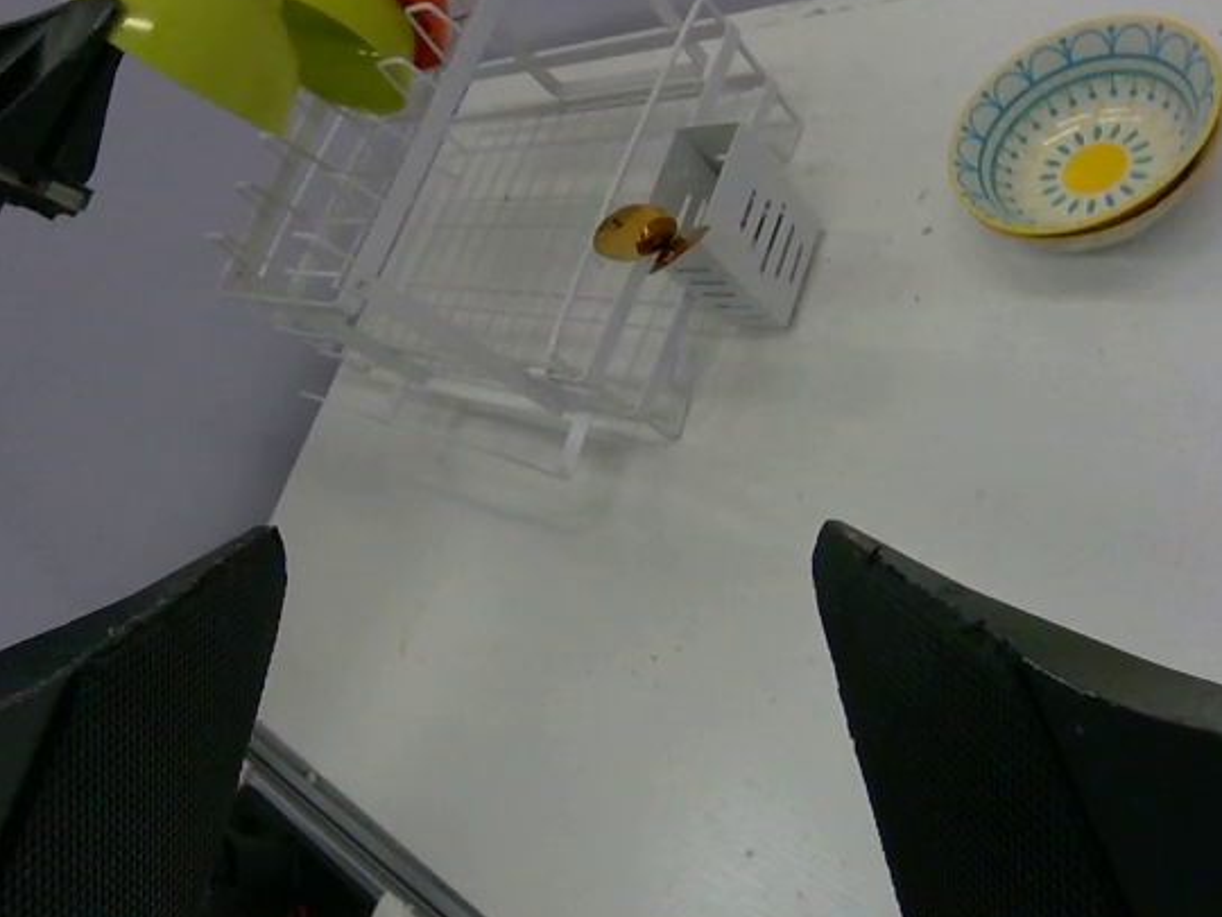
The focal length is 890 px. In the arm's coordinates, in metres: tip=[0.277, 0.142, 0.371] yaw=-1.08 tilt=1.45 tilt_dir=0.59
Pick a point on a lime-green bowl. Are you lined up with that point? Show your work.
Lime-green bowl: at (347, 23)
Spot straight below the gripper: (1070, 779)
Gap right in the picture ≈ -0.189 m
Gap up in the picture ≈ 0.361 m
Picture right, in the arm's axes = (cos(yaw), sin(yaw)) = (cos(-1.08), sin(-1.08)) = (0.471, -0.882)
Picture up, in the arm's axes = (-sin(yaw), cos(yaw)) = (0.882, 0.471)
Move = gap right × picture right + gap up × picture up = -0.189 × (0.471, -0.882) + 0.361 × (0.882, 0.471) = (0.229, 0.337) m
Goal = tip + move = (0.277, 0.142) + (0.229, 0.337) = (0.506, 0.479) m
Length of the move = √(0.229² + 0.337²) = 0.407 m
Lined up (within 0.02 m)? 0.407 ≥ 0.02, so no
